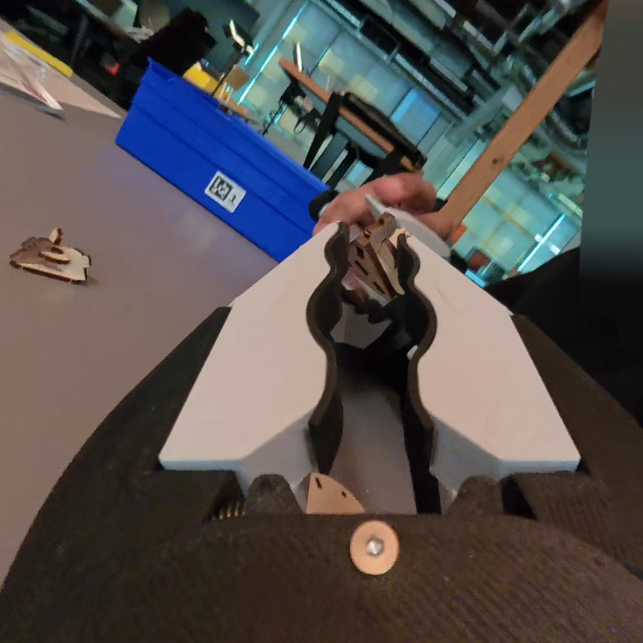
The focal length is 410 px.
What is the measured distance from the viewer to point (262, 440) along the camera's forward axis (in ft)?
0.234

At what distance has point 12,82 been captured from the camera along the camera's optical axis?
0.407 metres

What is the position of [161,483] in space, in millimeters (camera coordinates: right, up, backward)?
(-22, -23, -69)

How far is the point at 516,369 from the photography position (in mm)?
76

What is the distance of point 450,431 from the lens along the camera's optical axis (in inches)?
2.71

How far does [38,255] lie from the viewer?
22.5 cm

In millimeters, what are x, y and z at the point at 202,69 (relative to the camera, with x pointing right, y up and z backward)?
(-1064, 2387, -3753)

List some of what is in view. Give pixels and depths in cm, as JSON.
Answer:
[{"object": "blue bin", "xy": [231, 173], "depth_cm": 47.7}, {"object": "grey bench", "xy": [0, 336], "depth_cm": 18.4}, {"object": "small wooden puzzle assembly", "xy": [371, 254], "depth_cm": 15.6}]

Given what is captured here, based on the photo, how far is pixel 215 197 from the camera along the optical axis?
1.614 ft

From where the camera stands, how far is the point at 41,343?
0.193m

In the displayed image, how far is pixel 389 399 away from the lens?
1.238 ft

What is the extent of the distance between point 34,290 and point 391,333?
18.8 centimetres
